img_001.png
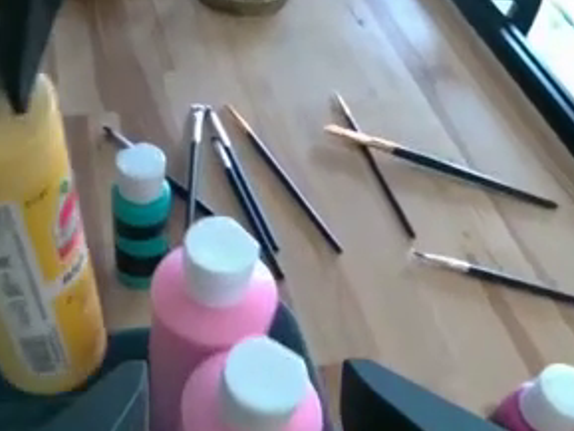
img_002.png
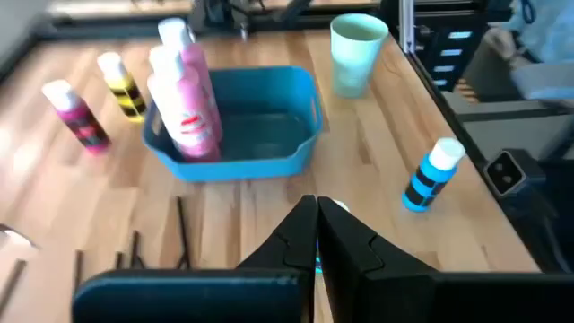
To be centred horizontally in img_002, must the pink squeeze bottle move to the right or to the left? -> Right
